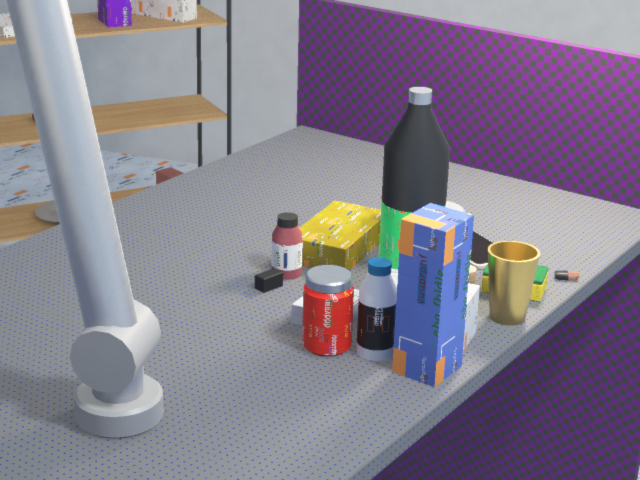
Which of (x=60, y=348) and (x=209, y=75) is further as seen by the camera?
(x=209, y=75)

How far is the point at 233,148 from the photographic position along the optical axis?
15.056 ft

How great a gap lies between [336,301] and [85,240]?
363 millimetres

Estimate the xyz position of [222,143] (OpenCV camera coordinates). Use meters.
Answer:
(-0.362, -0.358, 4.596)

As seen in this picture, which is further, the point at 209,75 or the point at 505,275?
the point at 209,75

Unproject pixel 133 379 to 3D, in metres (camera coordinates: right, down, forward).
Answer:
(-0.212, 0.158, 1.405)

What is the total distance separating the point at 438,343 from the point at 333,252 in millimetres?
352

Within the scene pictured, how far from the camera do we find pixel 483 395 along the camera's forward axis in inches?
95.15

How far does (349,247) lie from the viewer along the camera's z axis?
1820 mm

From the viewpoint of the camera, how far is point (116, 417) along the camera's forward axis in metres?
1.390

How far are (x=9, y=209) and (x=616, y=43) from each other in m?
1.982

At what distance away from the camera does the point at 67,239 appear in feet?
4.401

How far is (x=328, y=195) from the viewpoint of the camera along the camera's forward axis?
2.120 meters

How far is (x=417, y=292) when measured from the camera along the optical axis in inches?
59.04

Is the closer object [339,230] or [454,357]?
[454,357]

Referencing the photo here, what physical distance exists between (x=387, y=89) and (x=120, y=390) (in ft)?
3.560

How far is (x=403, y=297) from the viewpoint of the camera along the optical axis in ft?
4.970

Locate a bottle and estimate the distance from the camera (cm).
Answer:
(287, 246), 178.4 cm

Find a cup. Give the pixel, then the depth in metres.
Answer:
(511, 280), 1.655 metres
